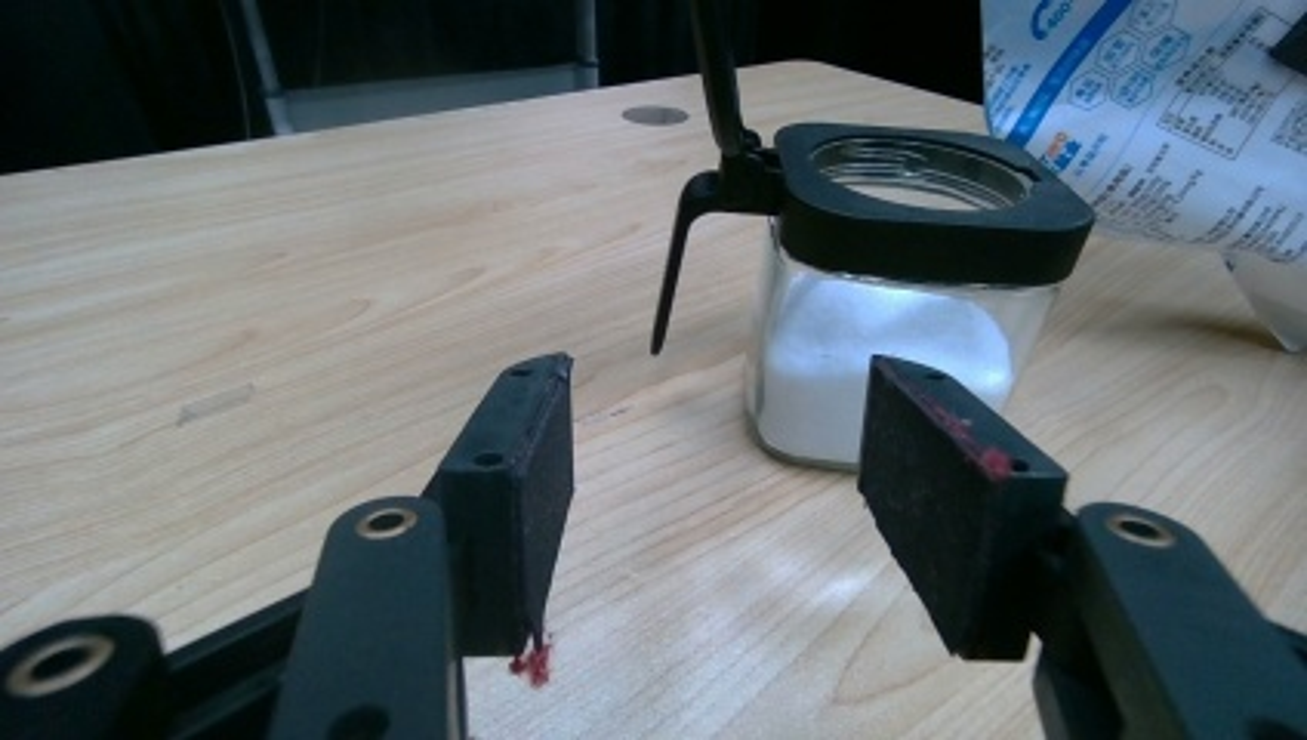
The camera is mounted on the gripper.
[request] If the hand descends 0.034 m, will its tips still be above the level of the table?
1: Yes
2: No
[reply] 1
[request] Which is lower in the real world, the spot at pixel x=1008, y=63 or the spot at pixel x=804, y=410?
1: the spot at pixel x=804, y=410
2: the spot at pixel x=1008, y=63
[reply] 1
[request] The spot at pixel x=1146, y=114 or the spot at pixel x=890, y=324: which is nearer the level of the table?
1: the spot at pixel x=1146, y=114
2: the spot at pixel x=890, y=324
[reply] 2
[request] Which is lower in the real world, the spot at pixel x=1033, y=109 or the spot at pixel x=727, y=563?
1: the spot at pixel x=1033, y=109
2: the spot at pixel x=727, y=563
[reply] 2
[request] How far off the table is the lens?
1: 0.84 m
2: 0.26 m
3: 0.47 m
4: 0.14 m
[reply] 4
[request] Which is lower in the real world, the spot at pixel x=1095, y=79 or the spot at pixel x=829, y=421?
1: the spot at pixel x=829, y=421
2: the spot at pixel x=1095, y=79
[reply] 1
